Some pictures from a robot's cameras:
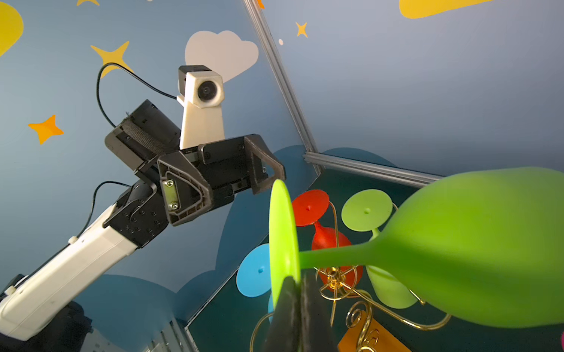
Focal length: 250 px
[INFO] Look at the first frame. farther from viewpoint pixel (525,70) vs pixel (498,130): pixel (498,130)
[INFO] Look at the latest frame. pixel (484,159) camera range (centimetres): 59.5
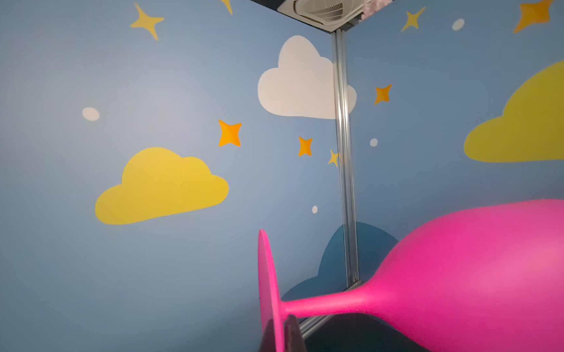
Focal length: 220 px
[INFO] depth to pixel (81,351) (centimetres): 33.6
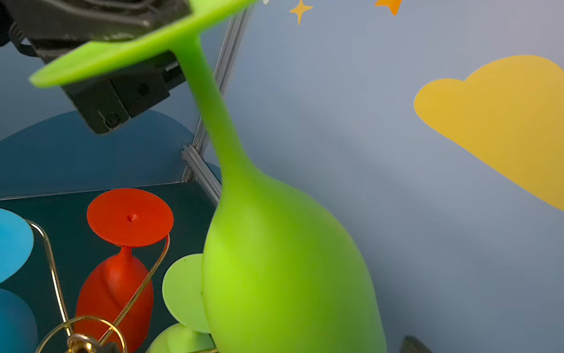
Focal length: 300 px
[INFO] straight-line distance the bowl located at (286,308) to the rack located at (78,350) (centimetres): 17.0
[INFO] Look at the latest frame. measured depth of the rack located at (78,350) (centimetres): 19.1
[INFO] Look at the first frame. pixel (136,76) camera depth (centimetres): 66.7
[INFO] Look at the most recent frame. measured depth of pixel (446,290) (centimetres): 50.0
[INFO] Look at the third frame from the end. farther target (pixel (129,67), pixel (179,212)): pixel (129,67)
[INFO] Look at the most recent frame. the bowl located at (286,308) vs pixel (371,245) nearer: bowl located at (286,308)
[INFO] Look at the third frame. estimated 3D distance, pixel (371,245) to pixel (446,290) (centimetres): 13.0
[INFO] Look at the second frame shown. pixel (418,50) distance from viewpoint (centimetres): 61.4
